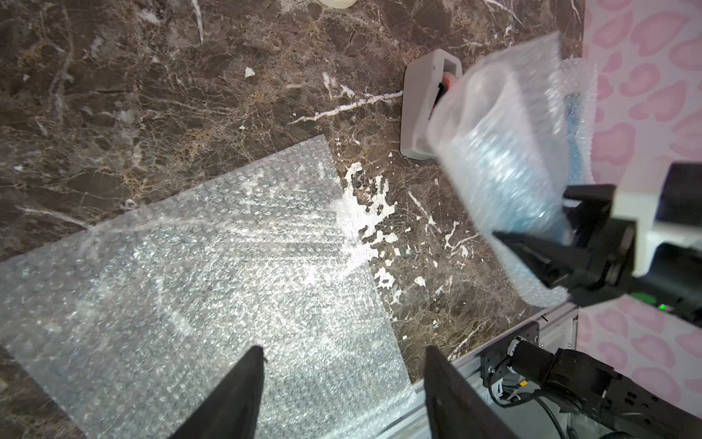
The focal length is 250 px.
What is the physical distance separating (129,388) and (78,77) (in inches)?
9.70

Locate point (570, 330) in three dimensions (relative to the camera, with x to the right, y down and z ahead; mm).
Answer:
(612, 279, 658)

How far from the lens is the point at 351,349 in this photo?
328mm

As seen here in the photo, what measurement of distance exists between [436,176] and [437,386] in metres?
0.33

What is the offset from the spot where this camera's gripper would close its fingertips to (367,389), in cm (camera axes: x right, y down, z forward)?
(3.5, 17.5, 25.4)

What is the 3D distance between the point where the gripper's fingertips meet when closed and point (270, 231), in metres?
0.19

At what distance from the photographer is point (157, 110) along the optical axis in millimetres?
212

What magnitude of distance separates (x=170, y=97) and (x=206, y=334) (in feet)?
0.69

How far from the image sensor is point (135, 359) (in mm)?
220

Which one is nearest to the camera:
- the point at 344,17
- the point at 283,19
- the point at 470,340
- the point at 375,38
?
the point at 283,19

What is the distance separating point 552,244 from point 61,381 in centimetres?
44.3

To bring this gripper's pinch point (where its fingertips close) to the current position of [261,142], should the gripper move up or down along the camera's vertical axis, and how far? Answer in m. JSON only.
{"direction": "up", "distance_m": 0.125}

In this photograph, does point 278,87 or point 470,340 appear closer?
point 278,87

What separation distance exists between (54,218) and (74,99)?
8.8 centimetres

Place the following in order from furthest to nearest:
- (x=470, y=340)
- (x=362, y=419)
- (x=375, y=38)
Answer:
(x=470, y=340), (x=362, y=419), (x=375, y=38)

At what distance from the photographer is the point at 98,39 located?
192mm

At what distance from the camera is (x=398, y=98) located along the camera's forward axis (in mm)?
331

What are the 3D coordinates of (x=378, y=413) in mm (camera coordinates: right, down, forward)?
(53, 269, 363)

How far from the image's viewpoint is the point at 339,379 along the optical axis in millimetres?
325

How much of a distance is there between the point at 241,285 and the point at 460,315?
0.37m

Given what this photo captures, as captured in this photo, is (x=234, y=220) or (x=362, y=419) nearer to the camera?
(x=234, y=220)

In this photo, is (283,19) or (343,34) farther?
(343,34)

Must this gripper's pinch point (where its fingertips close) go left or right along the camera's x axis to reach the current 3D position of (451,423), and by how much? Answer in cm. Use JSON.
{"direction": "right", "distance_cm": 3.4}

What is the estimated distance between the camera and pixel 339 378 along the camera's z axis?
0.32m

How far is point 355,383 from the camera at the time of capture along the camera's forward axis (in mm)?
338

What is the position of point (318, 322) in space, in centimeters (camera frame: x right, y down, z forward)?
(-3.0, 11.9, 30.3)

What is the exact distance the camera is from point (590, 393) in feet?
1.23
